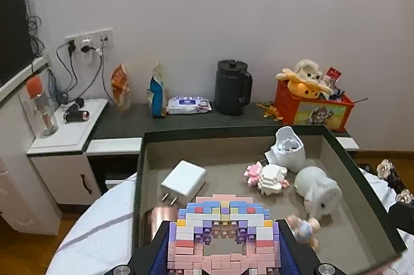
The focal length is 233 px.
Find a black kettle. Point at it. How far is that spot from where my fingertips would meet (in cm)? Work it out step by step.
Where the fingertips would meet: pixel (220, 227), depth ≈ 13.1 cm
Black kettle: pixel (232, 92), depth ≈ 95.0 cm
Forward = object depth - fingertip depth = 95.0 - 13.1 = 81.9 cm
Right of the fingertips ≈ 4.5 cm
Down from the fingertips ≈ -34.8 cm
Straight-line distance = sqrt(forward^2 + right^2 + down^2) = sqrt(81.9^2 + 4.5^2 + (-34.8)^2) = 89.1 cm
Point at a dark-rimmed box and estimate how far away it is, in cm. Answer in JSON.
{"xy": [370, 198], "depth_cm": 25.1}
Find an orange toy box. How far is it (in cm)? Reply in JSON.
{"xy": [314, 107], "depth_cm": 92.3}
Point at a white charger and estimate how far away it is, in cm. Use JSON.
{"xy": [184, 180], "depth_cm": 28.7}
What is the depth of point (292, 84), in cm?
87.4
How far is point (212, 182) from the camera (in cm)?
31.7
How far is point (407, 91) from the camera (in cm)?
115.1
